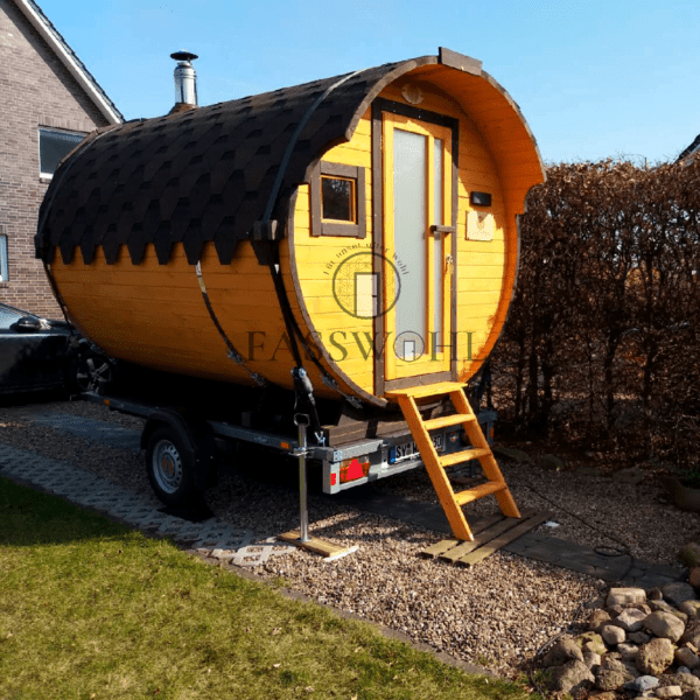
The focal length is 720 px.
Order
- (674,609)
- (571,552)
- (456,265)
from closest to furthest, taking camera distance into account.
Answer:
1. (674,609)
2. (571,552)
3. (456,265)

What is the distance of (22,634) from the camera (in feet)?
13.8

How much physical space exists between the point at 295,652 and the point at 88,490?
12.5ft

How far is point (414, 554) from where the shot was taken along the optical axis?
5.30 metres

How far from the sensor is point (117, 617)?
4.39 meters

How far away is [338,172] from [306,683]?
11.0ft

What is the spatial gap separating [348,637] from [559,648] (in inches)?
45.7

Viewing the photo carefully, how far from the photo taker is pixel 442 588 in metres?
4.71

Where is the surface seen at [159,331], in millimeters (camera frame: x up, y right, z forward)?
(161, -1701, 6406)

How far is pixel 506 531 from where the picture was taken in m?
5.73

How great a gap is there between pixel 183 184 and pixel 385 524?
10.6ft

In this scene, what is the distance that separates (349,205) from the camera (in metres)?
5.36

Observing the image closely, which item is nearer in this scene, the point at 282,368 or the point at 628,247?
the point at 282,368

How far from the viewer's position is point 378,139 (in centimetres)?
552

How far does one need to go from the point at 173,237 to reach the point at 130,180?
3.95 ft

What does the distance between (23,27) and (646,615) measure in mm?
18736

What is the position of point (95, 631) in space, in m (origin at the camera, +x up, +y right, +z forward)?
(-1.66, -1.50, 4.23)

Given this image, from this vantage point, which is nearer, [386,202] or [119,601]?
[119,601]

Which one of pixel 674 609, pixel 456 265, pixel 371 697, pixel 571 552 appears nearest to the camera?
pixel 371 697

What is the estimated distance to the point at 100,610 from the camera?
4.48 metres

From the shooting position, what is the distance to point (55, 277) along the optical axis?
755cm

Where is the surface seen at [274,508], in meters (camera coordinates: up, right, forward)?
(-1.42, -0.68, 6.45)

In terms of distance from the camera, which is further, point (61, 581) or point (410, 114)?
point (410, 114)
